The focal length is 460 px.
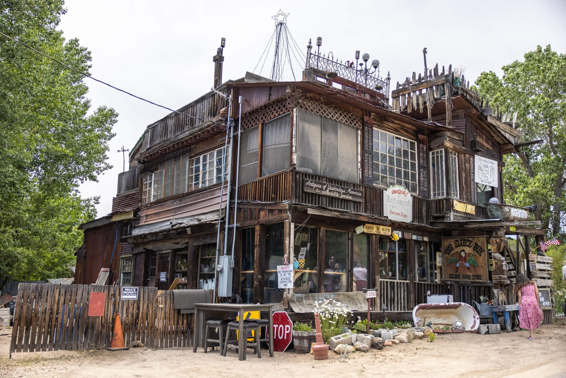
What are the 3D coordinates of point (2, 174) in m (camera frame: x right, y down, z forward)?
(-8.39, -0.42, 13.75)

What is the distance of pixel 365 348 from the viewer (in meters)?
9.80

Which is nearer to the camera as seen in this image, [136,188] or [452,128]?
[452,128]

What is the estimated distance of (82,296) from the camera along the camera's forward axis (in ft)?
31.0

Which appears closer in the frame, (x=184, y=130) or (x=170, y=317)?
(x=170, y=317)

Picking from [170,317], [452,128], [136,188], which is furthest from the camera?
[136,188]

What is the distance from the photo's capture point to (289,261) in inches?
450

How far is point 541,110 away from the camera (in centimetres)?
2684

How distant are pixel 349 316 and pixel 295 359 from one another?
2.82 metres

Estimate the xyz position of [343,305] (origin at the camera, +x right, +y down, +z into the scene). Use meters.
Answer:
(1.54, 2.97, 11.72)

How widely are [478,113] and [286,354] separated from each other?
38.8ft

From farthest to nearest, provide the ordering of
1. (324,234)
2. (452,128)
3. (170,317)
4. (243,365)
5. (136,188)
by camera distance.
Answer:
(136,188), (452,128), (324,234), (170,317), (243,365)

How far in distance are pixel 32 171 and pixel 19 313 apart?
1613 cm

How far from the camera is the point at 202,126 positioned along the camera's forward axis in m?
15.7

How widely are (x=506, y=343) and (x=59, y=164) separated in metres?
20.7

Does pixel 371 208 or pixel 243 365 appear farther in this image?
pixel 371 208

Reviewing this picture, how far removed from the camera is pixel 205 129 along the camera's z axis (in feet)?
49.6

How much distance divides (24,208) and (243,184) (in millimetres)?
13124

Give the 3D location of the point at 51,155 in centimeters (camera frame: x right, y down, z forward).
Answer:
(-1091, -160, 2162)

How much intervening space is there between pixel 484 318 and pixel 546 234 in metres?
5.62

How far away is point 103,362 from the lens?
8430 mm

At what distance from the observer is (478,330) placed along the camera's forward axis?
12875 millimetres

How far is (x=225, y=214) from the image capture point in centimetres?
1384
